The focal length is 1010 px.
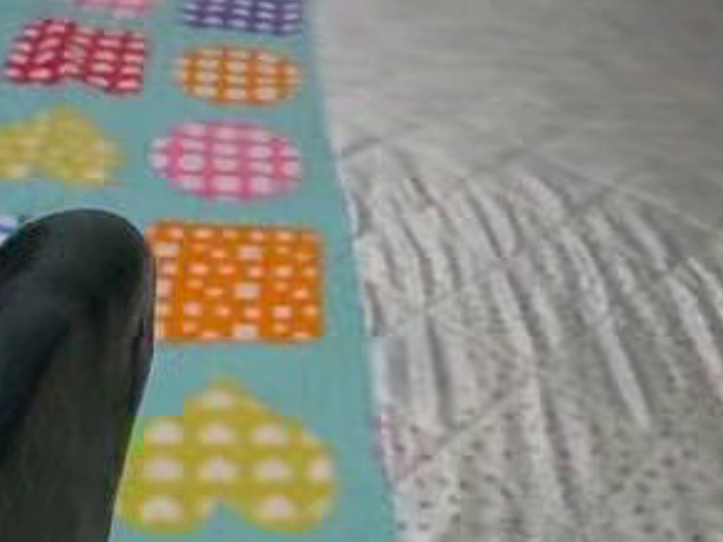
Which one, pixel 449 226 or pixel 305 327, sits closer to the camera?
pixel 305 327

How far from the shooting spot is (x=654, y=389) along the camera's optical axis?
689 mm

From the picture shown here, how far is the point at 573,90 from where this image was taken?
1.073 metres

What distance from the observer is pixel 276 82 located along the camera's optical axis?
98.4 cm

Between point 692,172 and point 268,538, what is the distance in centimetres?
60.2

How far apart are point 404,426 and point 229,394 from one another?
0.364 ft

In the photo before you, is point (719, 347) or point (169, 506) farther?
point (719, 347)

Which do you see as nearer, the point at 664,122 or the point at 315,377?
the point at 315,377

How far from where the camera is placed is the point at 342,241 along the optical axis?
2.574 feet

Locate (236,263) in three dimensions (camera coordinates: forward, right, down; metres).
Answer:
(0.743, -0.091, -0.007)

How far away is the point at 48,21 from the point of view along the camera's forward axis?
3.320 ft

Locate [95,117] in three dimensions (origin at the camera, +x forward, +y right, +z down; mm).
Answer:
(881, -232, -135)

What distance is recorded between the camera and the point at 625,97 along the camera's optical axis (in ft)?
3.550

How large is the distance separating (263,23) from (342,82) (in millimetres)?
146

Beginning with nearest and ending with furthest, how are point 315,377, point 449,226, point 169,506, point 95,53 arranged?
point 169,506, point 315,377, point 449,226, point 95,53

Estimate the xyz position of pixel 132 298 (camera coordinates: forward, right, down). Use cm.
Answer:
(9.6, -2.1, 0.2)

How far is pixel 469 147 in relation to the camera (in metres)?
0.933

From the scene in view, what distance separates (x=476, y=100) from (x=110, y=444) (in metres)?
0.959

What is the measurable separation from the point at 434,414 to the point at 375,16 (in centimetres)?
65.1

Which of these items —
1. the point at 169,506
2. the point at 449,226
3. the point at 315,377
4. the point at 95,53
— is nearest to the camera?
the point at 169,506

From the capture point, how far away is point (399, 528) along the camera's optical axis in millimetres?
568

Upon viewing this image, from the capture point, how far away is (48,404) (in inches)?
2.88

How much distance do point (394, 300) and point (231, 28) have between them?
46.7cm
